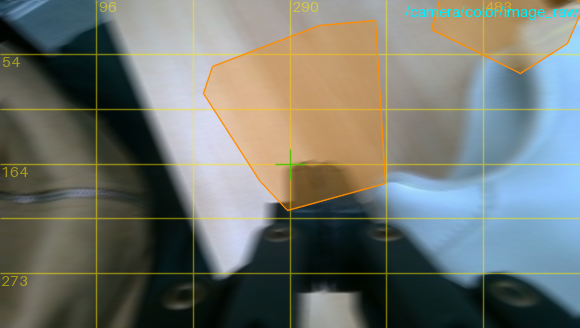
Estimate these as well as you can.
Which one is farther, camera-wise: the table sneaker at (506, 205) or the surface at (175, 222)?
Farther: the surface at (175, 222)

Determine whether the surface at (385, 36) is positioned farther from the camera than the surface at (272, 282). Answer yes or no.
Yes

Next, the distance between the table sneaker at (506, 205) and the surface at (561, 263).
Just about 0.019 m.

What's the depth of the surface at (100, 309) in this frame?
The surface at (100, 309) sits about 0.218 m away.

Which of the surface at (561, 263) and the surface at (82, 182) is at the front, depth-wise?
the surface at (561, 263)

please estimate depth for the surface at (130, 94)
0.300 m, roughly.

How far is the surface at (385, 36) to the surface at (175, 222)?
It comes to 0.219 m.

